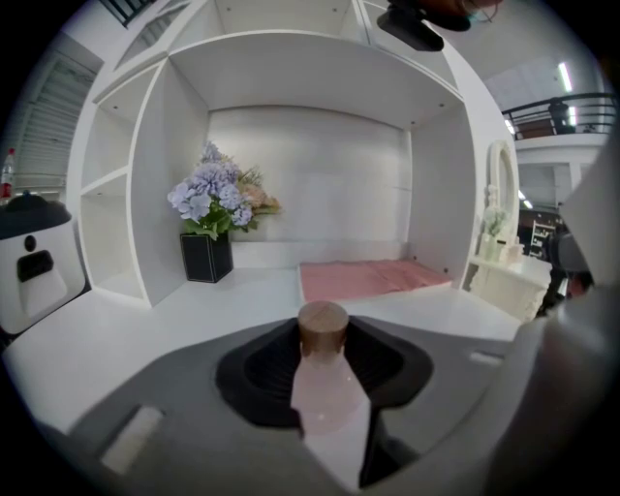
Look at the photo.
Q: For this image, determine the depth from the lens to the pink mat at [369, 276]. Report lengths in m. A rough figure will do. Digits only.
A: 0.34
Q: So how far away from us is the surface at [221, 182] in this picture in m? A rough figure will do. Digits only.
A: 0.21
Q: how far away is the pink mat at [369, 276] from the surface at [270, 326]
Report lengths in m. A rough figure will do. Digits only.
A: 0.30
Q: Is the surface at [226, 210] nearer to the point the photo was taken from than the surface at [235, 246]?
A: yep
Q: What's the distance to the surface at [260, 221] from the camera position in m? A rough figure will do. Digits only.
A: 0.40
